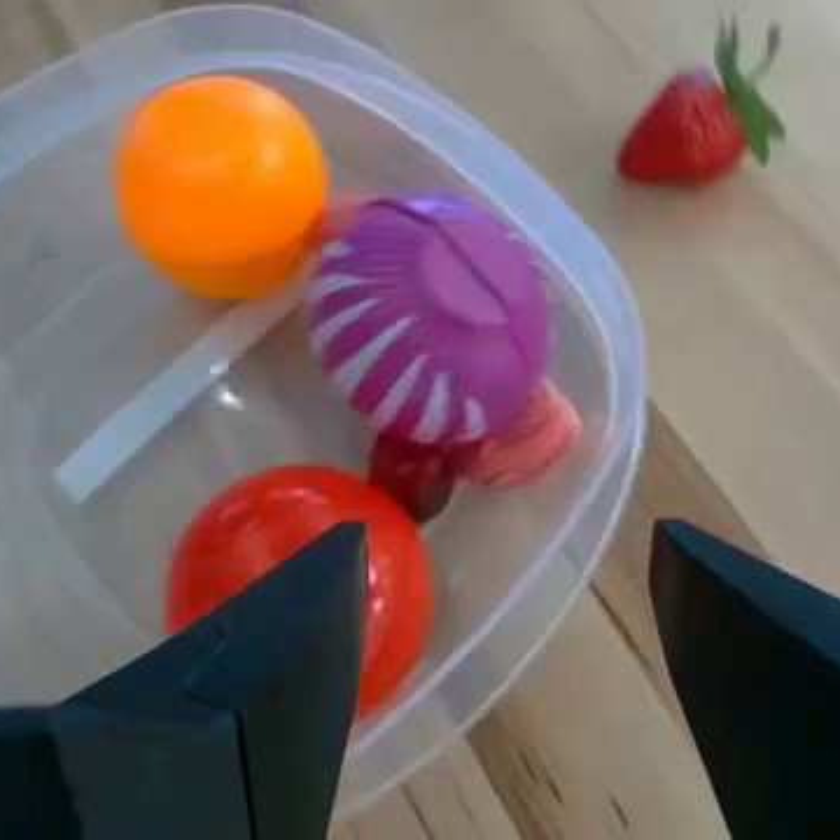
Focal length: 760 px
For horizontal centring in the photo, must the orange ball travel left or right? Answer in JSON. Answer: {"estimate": "right"}
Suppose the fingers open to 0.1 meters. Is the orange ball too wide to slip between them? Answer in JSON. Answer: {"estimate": false}
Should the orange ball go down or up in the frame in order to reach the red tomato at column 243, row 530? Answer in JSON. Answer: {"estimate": "down"}
